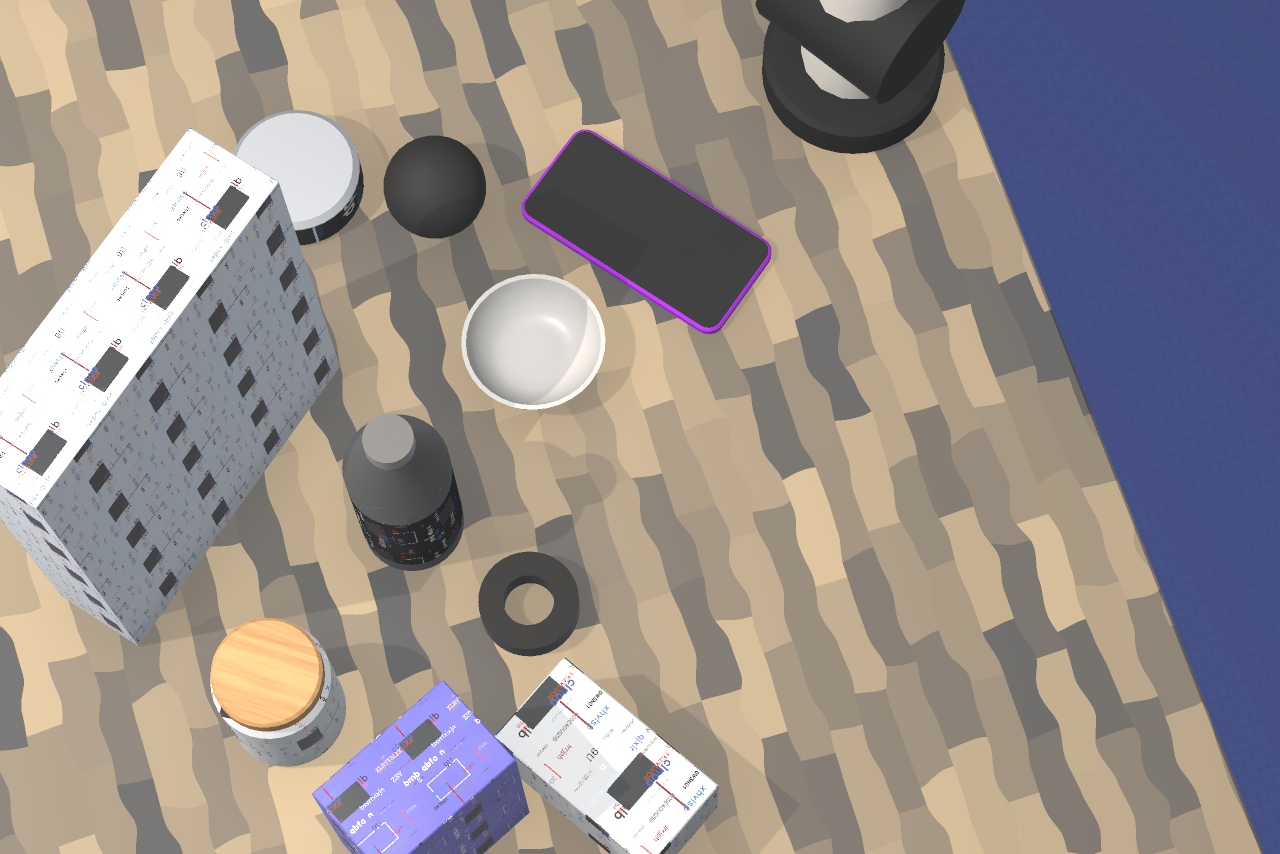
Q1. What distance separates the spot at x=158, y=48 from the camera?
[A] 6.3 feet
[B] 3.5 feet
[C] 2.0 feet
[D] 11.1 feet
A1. [A]

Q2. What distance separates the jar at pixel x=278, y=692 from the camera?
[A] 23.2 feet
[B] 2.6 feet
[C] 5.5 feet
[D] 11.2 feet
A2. [C]

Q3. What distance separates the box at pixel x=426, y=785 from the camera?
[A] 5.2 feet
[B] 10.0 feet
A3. [A]

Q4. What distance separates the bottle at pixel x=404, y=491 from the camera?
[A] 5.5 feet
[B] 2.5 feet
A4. [A]

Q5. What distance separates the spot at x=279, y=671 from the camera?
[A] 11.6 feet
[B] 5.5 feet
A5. [B]

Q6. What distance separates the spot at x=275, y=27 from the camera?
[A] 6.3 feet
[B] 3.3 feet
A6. [A]

